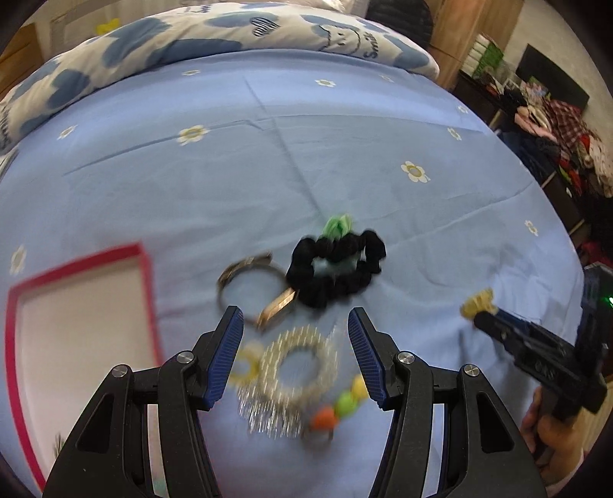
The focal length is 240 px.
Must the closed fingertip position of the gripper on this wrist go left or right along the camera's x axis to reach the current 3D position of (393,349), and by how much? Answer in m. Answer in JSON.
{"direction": "right", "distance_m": 0.039}

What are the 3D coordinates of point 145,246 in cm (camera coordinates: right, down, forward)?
(-14.3, -0.6, 19.2)

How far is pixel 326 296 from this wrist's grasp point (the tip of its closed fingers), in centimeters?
5.2

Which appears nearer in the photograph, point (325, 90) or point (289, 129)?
point (289, 129)

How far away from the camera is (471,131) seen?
1.624 ft

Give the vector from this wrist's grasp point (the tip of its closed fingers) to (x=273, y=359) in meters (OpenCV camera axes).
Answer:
(-0.015, 0.039, 0.022)

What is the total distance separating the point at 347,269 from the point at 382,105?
17.22 inches

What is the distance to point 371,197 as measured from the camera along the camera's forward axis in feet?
0.861

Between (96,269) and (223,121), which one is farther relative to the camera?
(223,121)

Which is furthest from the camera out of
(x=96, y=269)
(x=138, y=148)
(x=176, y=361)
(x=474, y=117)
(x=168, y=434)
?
(x=474, y=117)

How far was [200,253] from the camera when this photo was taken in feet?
0.652

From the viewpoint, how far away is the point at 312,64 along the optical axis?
0.509 metres

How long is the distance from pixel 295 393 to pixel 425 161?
383mm

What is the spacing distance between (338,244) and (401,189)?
0.527 ft

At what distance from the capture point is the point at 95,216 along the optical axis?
0.644ft

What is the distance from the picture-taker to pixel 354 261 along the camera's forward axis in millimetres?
198

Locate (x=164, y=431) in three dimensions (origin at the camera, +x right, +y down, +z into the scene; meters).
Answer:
(-0.034, 0.047, 0.041)

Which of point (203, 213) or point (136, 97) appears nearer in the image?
point (203, 213)

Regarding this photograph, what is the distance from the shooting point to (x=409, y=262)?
8.81 inches

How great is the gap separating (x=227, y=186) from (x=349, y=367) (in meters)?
0.210

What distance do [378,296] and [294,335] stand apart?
3.42 inches

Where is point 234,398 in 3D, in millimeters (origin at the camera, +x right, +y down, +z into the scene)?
(-44, 105, 142)

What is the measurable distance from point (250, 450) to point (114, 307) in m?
0.160

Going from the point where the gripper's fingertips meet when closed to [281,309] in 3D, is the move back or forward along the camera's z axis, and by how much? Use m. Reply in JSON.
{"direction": "forward", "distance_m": 0.049}

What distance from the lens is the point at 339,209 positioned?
24.5cm

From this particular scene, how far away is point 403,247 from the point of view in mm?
233

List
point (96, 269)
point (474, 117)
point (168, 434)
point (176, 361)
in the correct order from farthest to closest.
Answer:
point (474, 117), point (96, 269), point (176, 361), point (168, 434)
